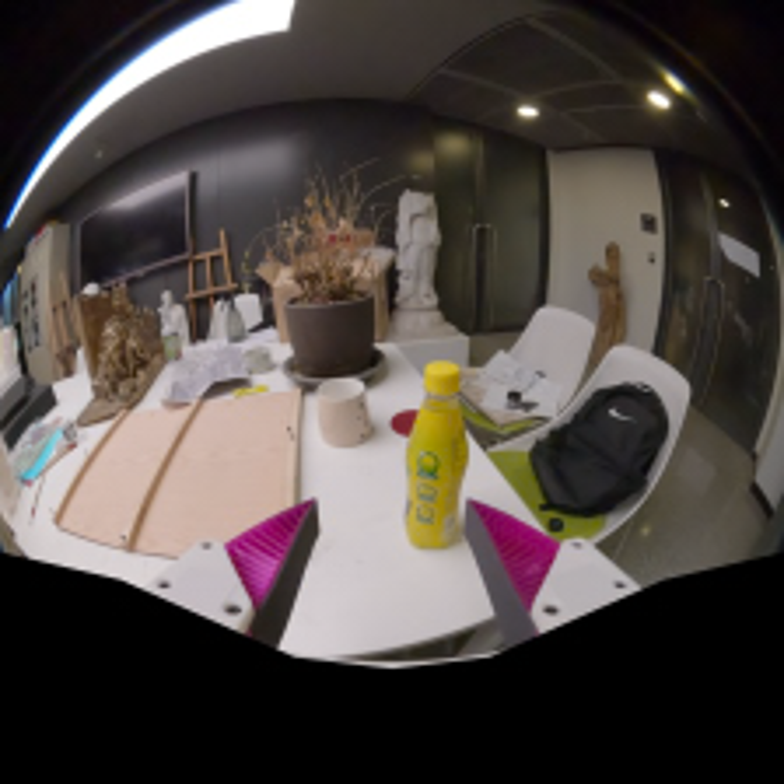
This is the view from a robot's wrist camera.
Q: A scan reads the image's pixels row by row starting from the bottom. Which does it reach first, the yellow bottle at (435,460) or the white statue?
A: the yellow bottle
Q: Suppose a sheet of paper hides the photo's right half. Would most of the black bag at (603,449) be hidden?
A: yes
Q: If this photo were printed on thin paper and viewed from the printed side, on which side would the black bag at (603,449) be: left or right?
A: right
